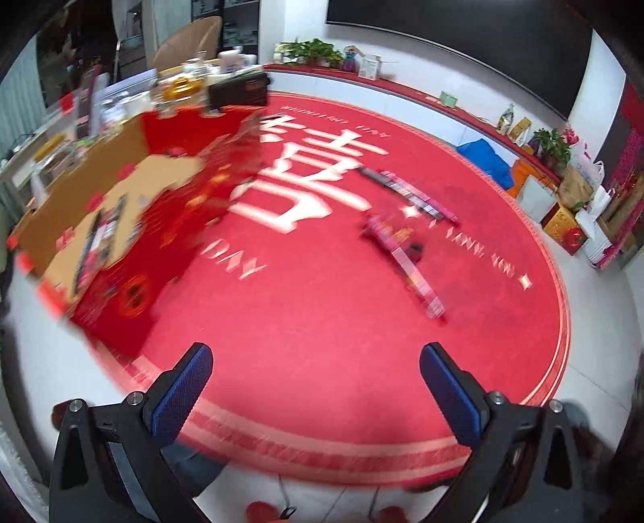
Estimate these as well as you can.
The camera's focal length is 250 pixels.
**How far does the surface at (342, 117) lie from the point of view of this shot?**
457 millimeters

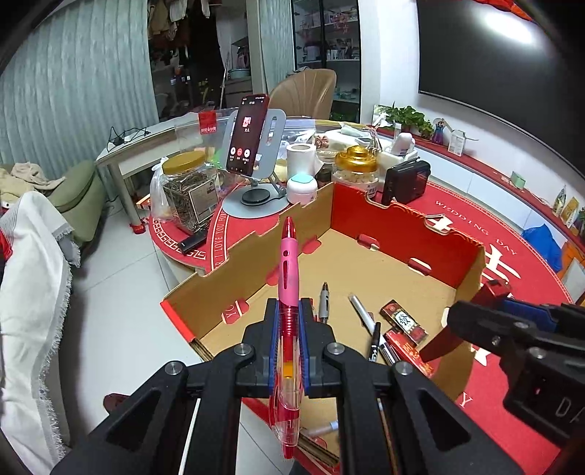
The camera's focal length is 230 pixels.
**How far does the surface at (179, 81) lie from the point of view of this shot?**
2644 millimeters

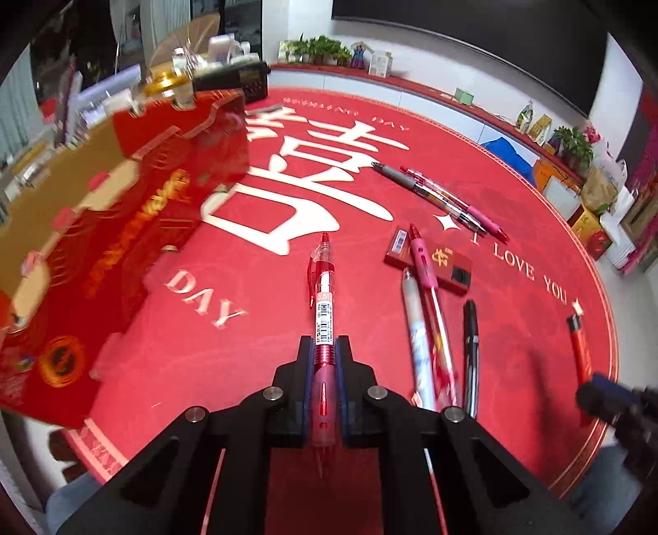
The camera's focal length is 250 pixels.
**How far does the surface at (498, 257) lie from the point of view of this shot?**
198 millimeters

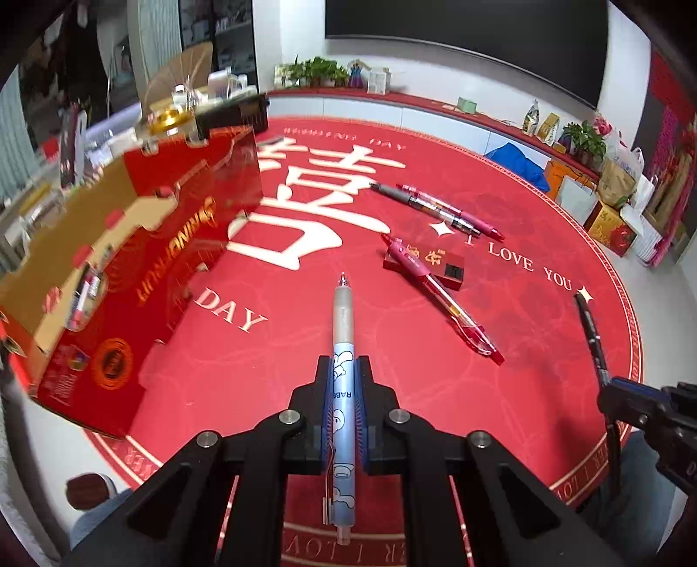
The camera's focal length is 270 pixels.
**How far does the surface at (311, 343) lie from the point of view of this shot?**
181 millimeters

